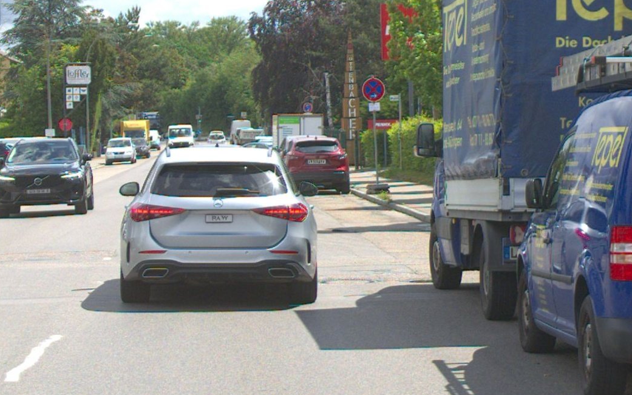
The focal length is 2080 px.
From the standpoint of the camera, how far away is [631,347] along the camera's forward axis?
11415 mm

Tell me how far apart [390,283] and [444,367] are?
8.39 meters

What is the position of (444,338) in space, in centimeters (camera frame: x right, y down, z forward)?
(98, 106, 1586)

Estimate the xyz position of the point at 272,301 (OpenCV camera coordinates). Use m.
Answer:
(-0.41, 0.98, 19.65)

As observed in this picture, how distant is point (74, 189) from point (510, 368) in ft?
98.8

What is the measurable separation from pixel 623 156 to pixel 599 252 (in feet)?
1.92

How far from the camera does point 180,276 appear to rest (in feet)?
58.8

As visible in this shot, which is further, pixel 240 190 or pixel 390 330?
pixel 240 190

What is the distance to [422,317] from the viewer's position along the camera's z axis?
17699 mm

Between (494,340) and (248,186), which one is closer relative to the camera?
(494,340)

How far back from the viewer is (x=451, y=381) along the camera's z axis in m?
13.2

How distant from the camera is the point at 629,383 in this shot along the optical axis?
11.8 metres

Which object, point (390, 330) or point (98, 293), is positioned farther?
point (98, 293)

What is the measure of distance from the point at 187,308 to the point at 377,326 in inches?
93.2

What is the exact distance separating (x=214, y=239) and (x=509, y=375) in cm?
503

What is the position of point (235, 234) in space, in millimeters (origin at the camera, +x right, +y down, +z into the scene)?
(-696, 318, 17946)

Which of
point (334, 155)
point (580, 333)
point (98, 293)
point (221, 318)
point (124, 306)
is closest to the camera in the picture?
point (580, 333)

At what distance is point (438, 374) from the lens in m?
13.6

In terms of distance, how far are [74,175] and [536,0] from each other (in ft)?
93.9

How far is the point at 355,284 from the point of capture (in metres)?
21.9

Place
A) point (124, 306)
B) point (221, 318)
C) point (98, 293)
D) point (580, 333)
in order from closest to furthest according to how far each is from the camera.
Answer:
point (580, 333) < point (221, 318) < point (124, 306) < point (98, 293)

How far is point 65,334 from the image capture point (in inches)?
640

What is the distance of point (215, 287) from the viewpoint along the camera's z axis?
18.4 m
